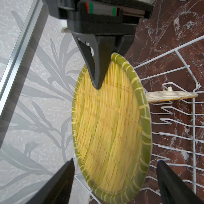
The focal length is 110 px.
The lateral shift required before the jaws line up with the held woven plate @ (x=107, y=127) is 1.1 cm to the left.
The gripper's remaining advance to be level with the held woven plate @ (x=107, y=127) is 6.5 cm.
